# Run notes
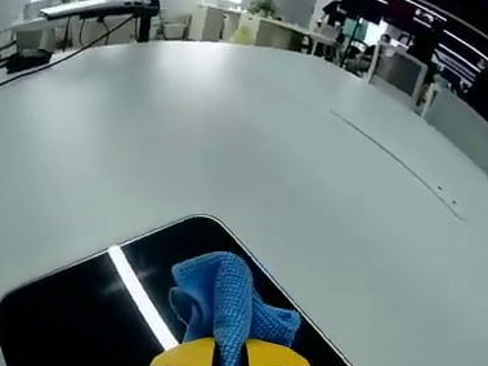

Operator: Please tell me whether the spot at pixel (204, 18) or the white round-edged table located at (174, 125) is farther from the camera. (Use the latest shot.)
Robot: The spot at pixel (204, 18)
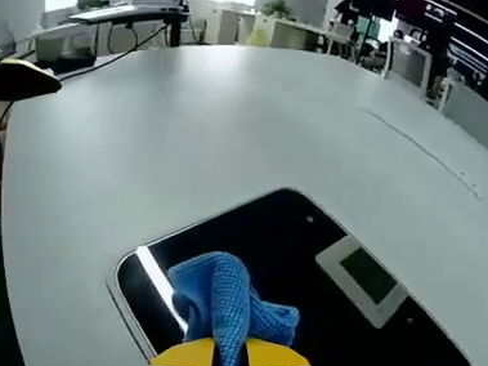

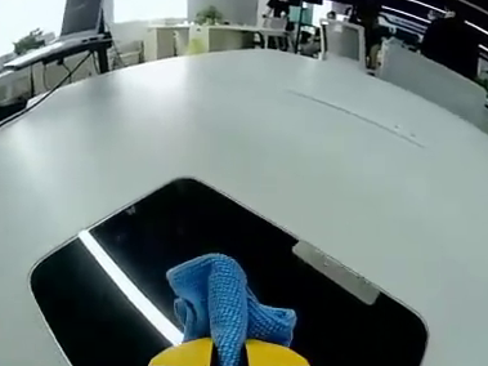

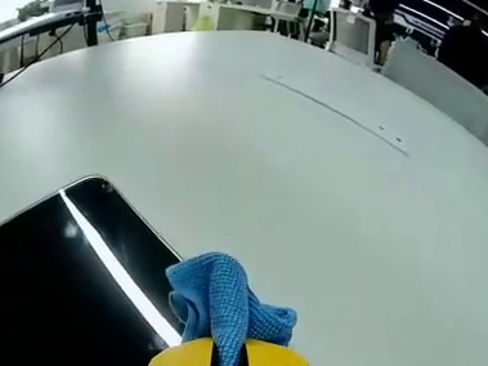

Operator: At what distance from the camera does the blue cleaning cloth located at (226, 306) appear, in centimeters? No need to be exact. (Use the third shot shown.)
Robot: 10 cm
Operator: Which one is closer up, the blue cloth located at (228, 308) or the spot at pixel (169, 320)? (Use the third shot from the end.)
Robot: The blue cloth located at (228, 308)
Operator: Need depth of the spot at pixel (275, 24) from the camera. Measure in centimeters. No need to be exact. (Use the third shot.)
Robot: 393 cm
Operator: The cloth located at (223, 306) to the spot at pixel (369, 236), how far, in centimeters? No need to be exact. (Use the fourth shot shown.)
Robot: 15 cm
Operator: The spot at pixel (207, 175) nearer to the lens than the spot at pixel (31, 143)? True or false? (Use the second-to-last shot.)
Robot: True
